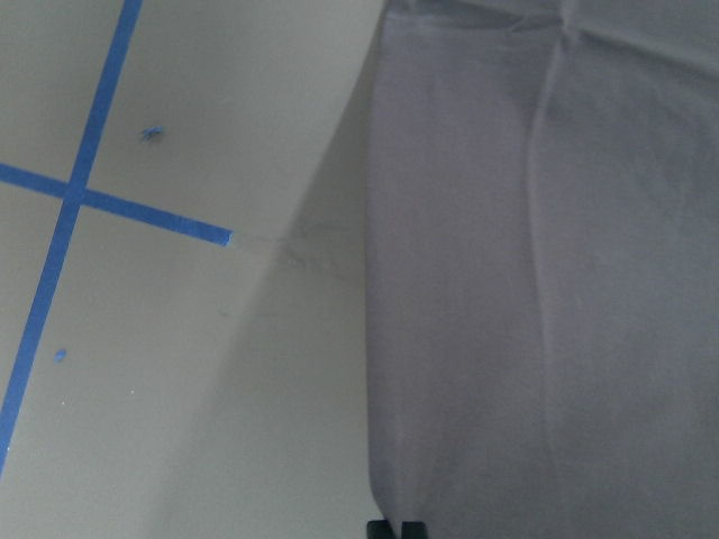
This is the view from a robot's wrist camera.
Range to the point at [299, 208]?
Answer: 31.3 cm
Depth estimate for the point at [134, 133], please.
Answer: 30.5 cm
What is the distance between the point at [571, 39] and the point at [225, 236], measured point to point?
Answer: 23.9 cm
Not the pixel distance, the real one: how far is the point at [578, 332] from the point at [134, 133]?
Answer: 28.5 cm
Tell me the distance between the camera and the point at [96, 463].
Answer: 30.8 cm
How far into the scene is the point at [270, 396], counting from the camera?
Answer: 31.5 cm
What's the camera depth reading for the point at [225, 236]?
Answer: 31.0 cm
